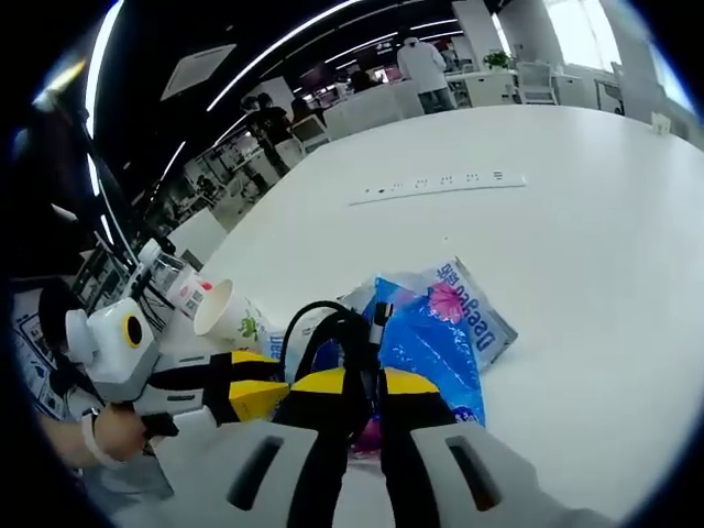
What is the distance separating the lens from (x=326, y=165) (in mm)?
660

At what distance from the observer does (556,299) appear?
146 millimetres

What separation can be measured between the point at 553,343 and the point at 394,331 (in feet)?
0.425

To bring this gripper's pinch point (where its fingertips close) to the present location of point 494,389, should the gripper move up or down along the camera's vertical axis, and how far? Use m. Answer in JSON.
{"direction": "down", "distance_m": 0.031}

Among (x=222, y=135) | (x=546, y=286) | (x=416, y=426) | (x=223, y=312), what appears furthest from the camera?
(x=222, y=135)

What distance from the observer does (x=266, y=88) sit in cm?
327.2

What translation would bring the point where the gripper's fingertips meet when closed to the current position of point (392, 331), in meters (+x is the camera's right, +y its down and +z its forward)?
(0.010, -0.009, 0.037)

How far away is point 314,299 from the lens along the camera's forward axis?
0.884ft

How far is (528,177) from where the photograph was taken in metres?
0.261

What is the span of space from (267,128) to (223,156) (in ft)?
7.715

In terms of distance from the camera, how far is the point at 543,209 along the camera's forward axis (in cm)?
21.3

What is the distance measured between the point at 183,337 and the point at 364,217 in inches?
16.90

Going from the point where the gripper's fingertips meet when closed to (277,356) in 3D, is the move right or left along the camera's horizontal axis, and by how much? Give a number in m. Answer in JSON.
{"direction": "left", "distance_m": 0.096}

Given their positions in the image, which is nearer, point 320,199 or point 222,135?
point 320,199

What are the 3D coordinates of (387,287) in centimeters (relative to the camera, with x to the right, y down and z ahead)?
(1.9, 1.5, 17.9)

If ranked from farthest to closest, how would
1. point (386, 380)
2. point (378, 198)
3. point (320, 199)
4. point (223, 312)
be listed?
1. point (320, 199)
2. point (378, 198)
3. point (223, 312)
4. point (386, 380)

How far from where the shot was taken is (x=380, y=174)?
1.460ft

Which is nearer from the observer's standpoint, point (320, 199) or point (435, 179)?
point (435, 179)

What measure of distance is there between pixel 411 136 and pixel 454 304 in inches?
21.80

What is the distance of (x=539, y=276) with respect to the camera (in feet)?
0.550

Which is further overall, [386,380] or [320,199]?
[320,199]

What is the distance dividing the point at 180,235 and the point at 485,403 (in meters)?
2.138

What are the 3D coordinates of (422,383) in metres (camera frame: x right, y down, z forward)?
(0.027, 0.052, 0.092)

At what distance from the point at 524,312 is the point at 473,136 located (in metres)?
0.445

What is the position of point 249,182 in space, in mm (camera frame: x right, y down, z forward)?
(-2146, -1615, 3785)

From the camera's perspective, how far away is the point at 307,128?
7.810 feet

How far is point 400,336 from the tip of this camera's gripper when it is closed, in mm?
38
